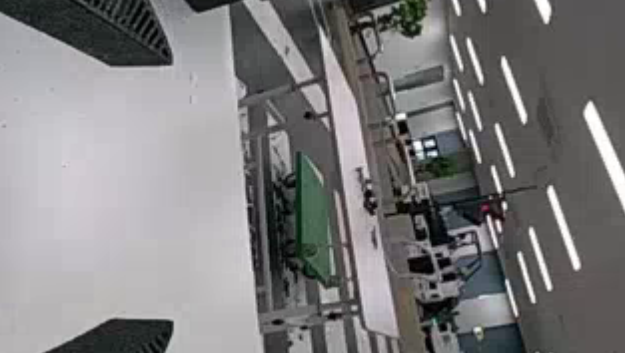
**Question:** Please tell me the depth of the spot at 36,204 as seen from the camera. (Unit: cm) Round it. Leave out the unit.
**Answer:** 33

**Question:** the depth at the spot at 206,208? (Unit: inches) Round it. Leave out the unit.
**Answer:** 22

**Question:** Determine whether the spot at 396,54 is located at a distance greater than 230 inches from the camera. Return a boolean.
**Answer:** True

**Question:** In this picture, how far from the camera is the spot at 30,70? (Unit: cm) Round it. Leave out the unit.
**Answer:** 36

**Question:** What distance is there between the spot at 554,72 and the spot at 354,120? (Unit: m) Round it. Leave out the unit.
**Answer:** 4.23

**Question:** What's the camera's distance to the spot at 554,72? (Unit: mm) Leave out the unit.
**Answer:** 5114

